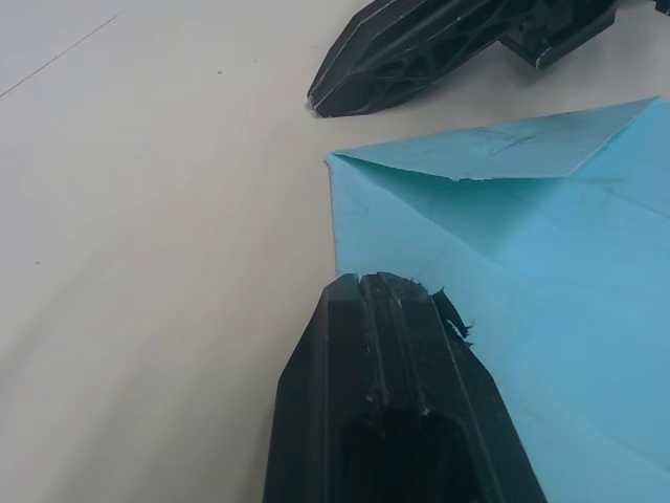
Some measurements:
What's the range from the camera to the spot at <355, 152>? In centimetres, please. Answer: 12.0 cm
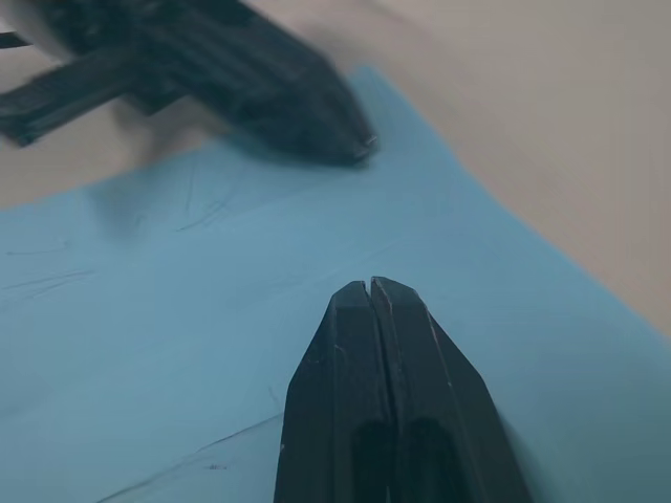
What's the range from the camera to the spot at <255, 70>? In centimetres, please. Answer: 11.4 cm
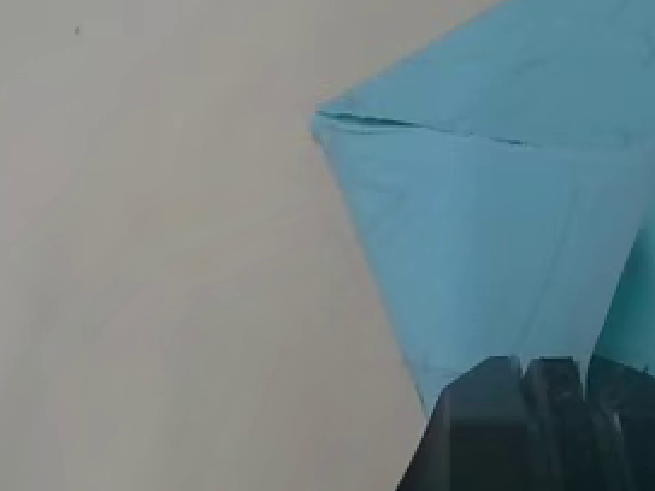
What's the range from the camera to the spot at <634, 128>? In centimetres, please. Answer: 10.7 cm
